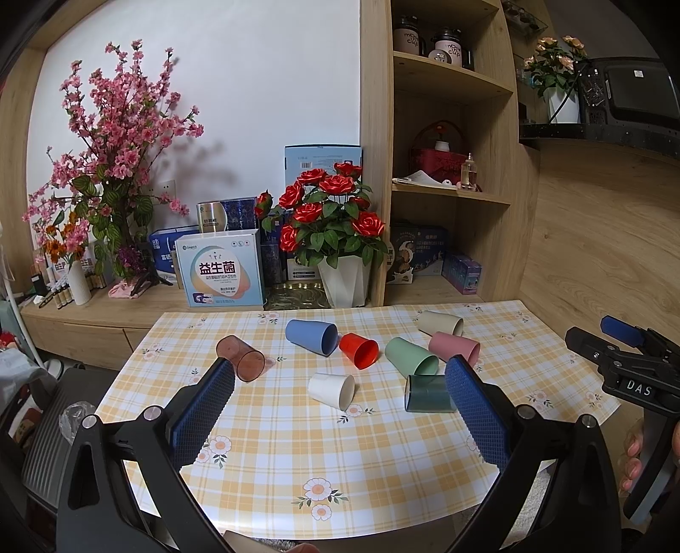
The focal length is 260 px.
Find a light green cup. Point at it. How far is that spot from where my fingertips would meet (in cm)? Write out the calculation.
Where the fingertips would meet: pixel (337, 351), depth ≈ 13.1 cm
Light green cup: pixel (410, 356), depth ≈ 47.2 cm
Forward = object depth − fingertip depth = 47.2 − 13.1 = 34.1 cm
Right of the fingertips ≈ 13.8 cm
Down from the fingertips ≈ 10.5 cm
Total distance = √(forward² + right² + down²) = √(34.1² + 13.8² + 10.5²) = 38.3 cm
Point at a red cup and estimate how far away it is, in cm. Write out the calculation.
Location: (359, 350)
Opposite edges: (347, 333), (373, 363)
Apparent size = √((373 − 347)² + (363 − 333)²) = 40 px
Actual size ≈ 8.7 cm
Depth = focal length × actual size / apparent size = 260 × 8.7 / 40 = 56.5 cm
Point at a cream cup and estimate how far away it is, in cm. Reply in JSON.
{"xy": [440, 323], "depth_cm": 59.1}
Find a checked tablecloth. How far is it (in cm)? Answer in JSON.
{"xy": [298, 447], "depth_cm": 34.9}
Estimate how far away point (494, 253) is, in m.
0.78
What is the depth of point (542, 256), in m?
0.67
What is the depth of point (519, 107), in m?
0.55
